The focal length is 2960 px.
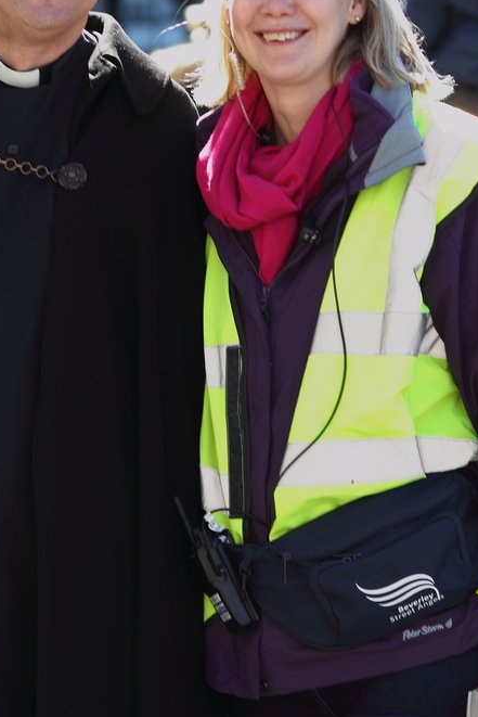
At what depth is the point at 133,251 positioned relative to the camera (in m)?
5.62

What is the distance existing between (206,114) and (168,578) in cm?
92

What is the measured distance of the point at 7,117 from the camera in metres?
5.75

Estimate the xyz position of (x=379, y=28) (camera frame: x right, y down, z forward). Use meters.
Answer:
(0.25, -0.59, 5.26)

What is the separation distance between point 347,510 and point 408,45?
2.89ft

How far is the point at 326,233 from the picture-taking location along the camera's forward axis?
16.8ft

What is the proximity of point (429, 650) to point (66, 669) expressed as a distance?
0.83m

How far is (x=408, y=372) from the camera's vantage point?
503cm

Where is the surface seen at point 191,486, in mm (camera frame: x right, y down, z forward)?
(-89, 239, 5535)

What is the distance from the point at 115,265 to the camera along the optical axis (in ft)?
18.4

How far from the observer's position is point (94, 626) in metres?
5.58

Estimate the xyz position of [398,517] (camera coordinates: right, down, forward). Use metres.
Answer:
(0.27, 0.27, 4.98)

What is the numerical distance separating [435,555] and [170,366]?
832 mm

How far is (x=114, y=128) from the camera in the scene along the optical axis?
574 cm

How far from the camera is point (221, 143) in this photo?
5.41 m

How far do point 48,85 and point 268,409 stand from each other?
1.02 m

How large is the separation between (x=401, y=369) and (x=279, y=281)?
0.29m

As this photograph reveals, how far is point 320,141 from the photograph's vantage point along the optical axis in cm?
518
